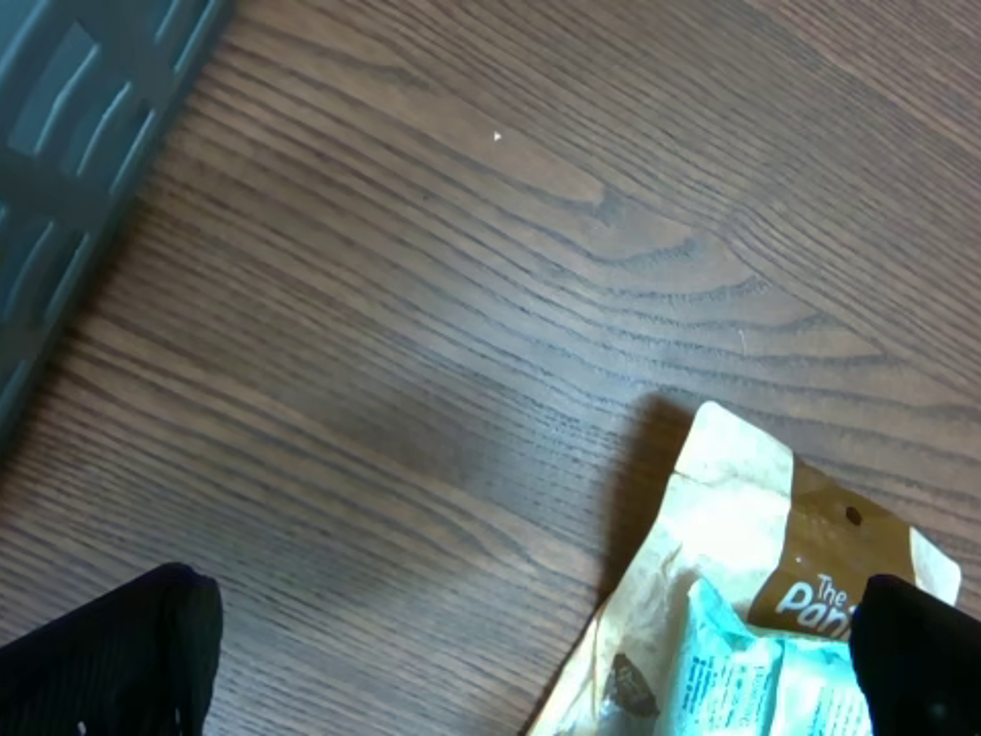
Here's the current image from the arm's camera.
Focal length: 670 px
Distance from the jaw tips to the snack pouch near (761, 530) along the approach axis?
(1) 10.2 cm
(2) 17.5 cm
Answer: (1) 10.2 cm
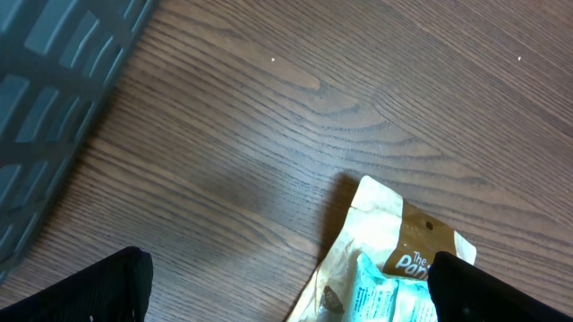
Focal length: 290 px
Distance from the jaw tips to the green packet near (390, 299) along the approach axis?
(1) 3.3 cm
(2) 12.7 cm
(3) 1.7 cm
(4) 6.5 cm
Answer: (4) 6.5 cm
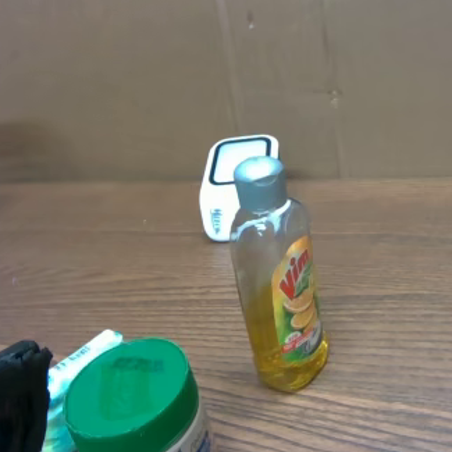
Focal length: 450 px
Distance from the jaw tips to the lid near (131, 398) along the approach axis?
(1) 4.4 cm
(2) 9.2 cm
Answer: (2) 9.2 cm
